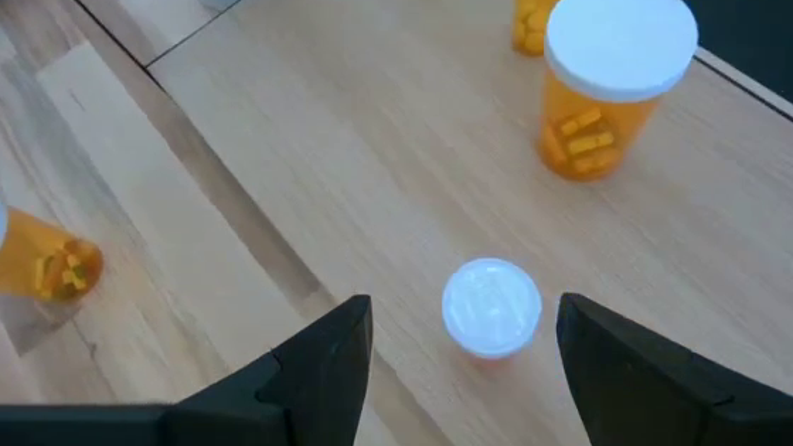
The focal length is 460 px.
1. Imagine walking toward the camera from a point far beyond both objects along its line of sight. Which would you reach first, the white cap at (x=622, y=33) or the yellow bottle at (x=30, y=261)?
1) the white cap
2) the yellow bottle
2
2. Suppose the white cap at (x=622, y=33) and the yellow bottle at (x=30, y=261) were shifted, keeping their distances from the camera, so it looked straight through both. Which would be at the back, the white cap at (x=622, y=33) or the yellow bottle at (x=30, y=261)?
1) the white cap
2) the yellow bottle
2
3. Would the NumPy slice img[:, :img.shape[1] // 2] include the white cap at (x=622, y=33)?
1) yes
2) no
2
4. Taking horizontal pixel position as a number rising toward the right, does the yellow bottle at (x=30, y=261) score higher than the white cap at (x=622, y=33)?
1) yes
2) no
2
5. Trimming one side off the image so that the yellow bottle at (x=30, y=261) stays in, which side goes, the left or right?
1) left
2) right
2
